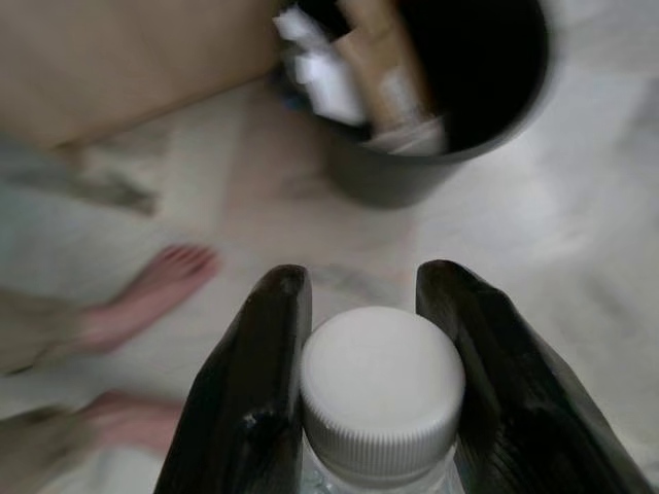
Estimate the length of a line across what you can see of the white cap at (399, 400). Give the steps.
Actual size ≈ 2.5 cm
Edge pixels: (303, 400), (462, 400)
Size in pixels = 462 - 303 = 159 px
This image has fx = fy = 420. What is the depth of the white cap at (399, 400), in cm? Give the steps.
Depth = focal length * actual size / size in pixels = 420 * 2.5 / 159 = 6.6 cm
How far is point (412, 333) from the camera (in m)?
0.074
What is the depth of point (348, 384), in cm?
6.7
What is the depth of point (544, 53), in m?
0.437
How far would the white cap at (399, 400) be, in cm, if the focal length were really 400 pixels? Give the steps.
Depth = focal length * actual size / size in pixels = 400 * 2.5 / 159 = 6.3 cm
